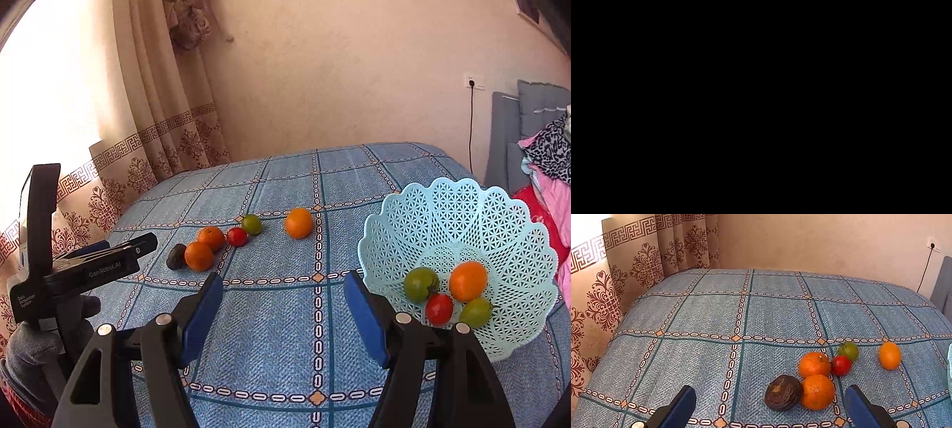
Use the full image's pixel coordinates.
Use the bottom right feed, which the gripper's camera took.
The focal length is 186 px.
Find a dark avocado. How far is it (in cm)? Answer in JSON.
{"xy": [783, 392], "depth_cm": 17.7}
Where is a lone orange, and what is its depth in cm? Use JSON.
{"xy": [889, 355], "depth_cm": 22.3}
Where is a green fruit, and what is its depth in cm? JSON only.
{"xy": [848, 350], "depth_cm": 23.2}
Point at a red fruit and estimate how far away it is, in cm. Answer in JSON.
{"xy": [841, 366], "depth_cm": 21.8}
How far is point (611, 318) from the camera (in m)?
0.277
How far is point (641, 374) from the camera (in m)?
0.198
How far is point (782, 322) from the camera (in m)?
0.301
